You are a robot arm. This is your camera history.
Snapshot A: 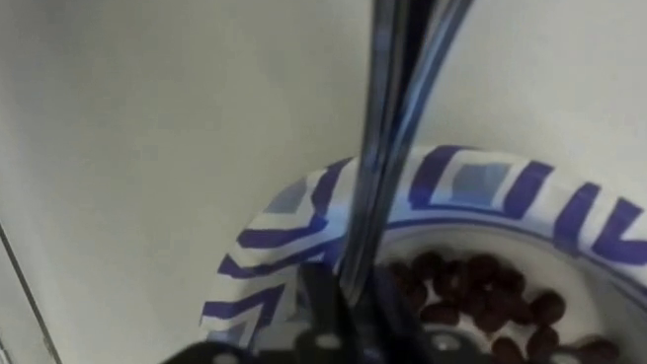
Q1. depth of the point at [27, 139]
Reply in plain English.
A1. Depth: 29.3cm.

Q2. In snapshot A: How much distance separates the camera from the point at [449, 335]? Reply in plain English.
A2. Depth: 13.3cm.

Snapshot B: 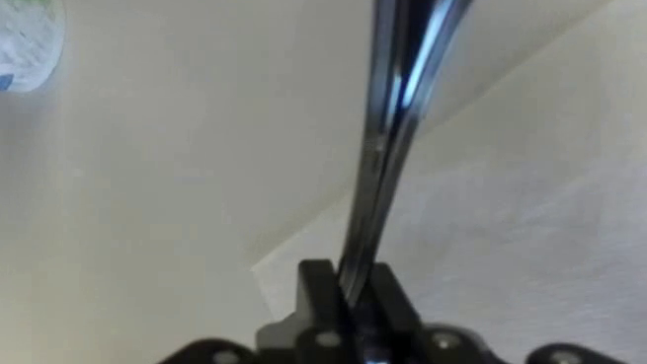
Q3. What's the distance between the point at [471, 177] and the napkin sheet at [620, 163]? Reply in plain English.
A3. Estimated: 4.1cm.

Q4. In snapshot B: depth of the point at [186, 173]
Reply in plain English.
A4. 29.5cm from the camera.

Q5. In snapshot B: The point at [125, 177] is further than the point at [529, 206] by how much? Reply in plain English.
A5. Depth difference is 8.7cm.

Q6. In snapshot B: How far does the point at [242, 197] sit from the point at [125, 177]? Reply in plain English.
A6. 6.6cm

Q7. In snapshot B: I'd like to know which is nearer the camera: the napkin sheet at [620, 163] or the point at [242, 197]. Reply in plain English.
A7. The napkin sheet at [620, 163] is in front.

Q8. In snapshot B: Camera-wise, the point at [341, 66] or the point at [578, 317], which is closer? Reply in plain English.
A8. The point at [578, 317], it seems.

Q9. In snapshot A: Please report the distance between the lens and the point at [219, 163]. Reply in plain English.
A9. That's 24.6cm.

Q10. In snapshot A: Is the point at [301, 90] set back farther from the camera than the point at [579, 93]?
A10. yep

